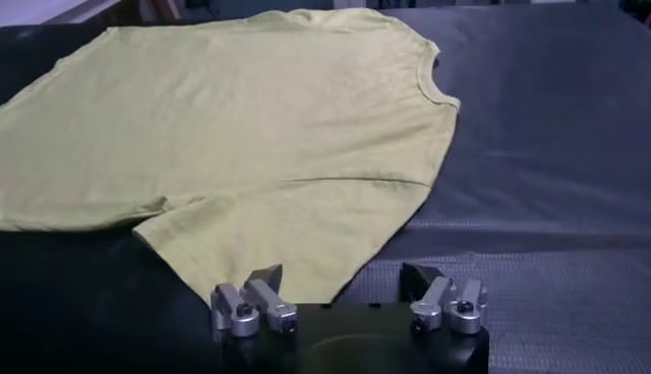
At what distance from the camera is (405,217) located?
0.264 m

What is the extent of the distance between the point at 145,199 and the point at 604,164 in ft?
1.338

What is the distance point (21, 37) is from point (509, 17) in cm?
90.3

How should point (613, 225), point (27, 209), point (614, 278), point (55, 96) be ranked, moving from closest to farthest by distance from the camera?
point (614, 278), point (613, 225), point (27, 209), point (55, 96)

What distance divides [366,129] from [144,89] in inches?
12.63

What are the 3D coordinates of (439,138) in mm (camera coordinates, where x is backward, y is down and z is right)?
(-326, -52, 110)

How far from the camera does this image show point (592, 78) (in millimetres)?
381

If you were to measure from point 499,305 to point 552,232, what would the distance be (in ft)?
0.258

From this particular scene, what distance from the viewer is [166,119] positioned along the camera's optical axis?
39.9 cm

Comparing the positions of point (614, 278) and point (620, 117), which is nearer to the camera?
point (614, 278)

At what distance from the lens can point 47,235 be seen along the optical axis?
11.49 inches

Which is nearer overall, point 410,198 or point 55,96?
point 410,198

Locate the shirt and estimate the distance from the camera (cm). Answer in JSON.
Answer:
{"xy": [254, 132], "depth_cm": 36.1}

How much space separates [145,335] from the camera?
222 millimetres

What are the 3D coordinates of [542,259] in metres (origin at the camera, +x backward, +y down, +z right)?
(-0.232, 0.047, 0.150)

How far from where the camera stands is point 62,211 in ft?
0.996

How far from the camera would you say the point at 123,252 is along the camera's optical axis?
271mm

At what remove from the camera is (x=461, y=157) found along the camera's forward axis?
31.1 centimetres
